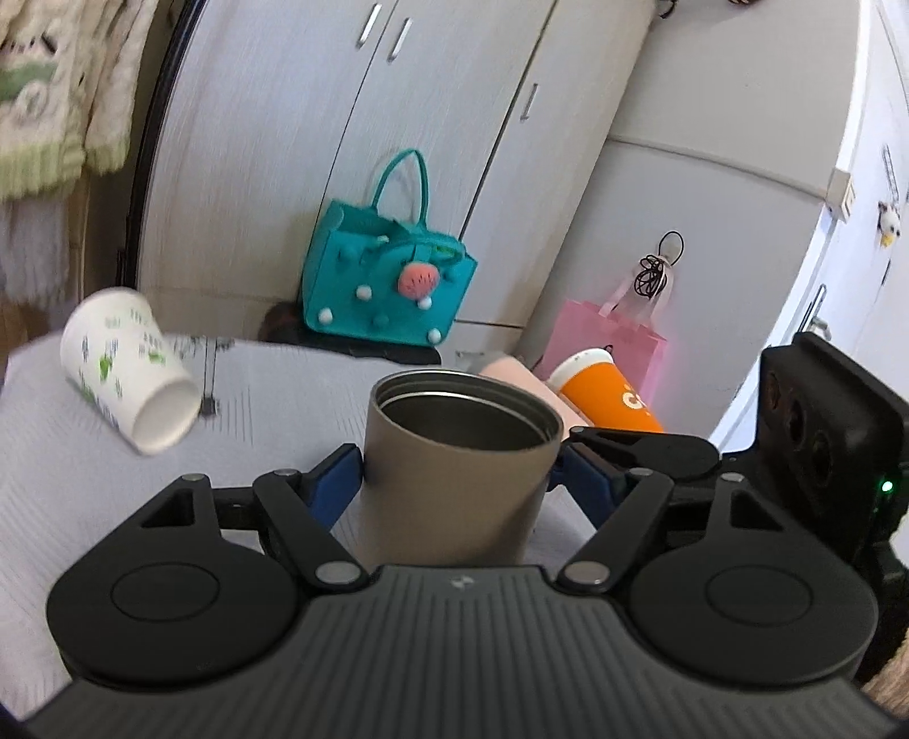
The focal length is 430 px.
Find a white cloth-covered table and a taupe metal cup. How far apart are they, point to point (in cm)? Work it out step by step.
White cloth-covered table: pixel (113, 512), depth ≈ 14.4 cm
Taupe metal cup: pixel (461, 472), depth ≈ 12.8 cm
Gap in the image plane ≈ 17.4 cm
Depth gap = 14.4 − 12.8 = 1.6 cm
Straight-line distance = √(gap in the image plane² + depth gap²) = √(17.4² + 1.6²) = 17.5 cm
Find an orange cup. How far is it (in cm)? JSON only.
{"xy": [608, 398], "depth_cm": 36.6}
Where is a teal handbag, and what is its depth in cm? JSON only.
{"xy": [387, 285], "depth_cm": 72.9}
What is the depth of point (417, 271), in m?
0.713
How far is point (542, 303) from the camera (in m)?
1.271
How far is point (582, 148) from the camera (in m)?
1.037
